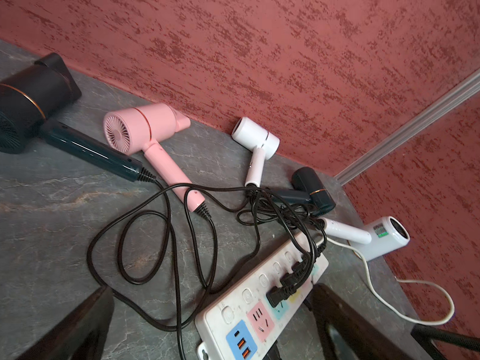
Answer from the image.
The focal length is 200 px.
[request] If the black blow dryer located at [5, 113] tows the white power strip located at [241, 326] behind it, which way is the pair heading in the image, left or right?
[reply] Left
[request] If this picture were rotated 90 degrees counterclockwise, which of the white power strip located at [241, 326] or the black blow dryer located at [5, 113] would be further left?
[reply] The black blow dryer
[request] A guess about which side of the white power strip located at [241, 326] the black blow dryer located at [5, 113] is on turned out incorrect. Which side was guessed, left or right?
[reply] Right
